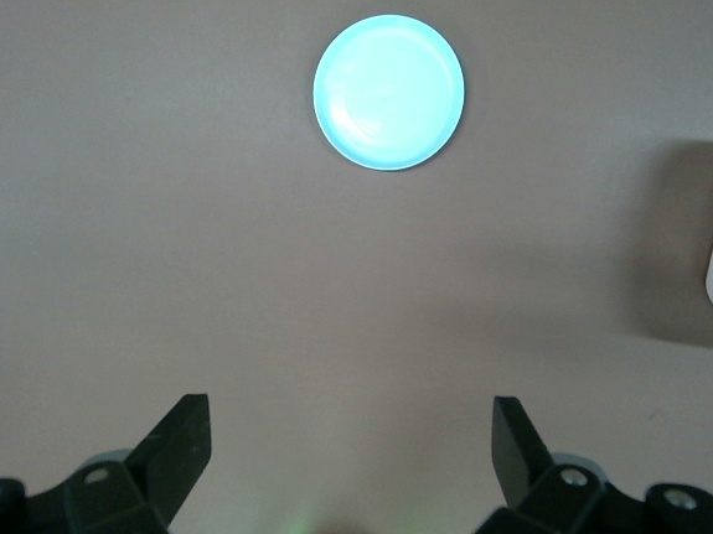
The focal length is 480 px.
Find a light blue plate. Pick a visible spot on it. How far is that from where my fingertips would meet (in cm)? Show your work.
Where the fingertips would meet: pixel (350, 423), depth ≈ 16.4 cm
Light blue plate: pixel (389, 84), depth ≈ 59.7 cm
Ahead = object depth − fingertip depth = 59.7 − 16.4 = 43.3 cm
Right of the fingertips ≈ 2.2 cm
Down from the fingertips ≈ -25.8 cm
Total distance = √(ahead² + right² + down²) = √(43.3² + 2.2² + (-25.8)²) = 50.5 cm
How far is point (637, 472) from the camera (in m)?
0.655
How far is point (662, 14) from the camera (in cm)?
56.8
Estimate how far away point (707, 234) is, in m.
0.602
